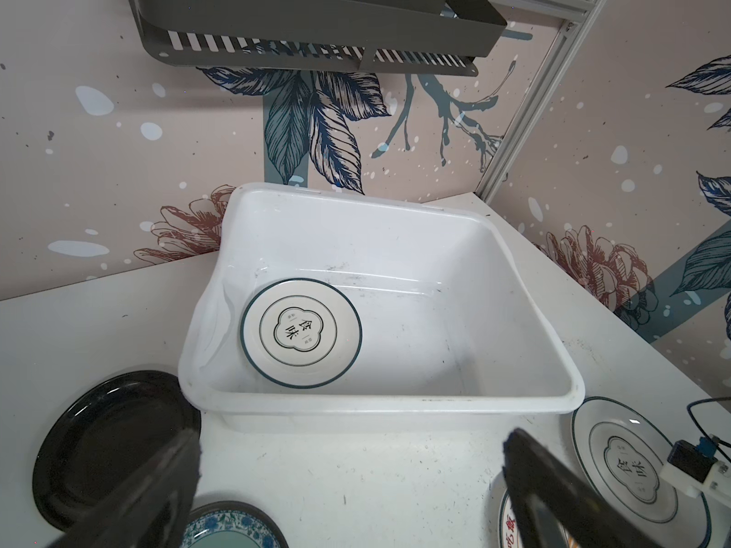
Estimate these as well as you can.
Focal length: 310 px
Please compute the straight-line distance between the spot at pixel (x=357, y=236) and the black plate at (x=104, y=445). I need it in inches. 16.2 in
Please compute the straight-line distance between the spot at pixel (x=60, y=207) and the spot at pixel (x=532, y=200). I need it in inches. 37.7 in
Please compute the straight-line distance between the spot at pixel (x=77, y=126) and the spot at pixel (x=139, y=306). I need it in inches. 9.0 in
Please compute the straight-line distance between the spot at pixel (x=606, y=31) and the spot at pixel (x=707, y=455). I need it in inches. 27.3 in
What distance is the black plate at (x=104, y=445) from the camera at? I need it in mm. 325 mm
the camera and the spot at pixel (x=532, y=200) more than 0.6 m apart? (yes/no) Yes
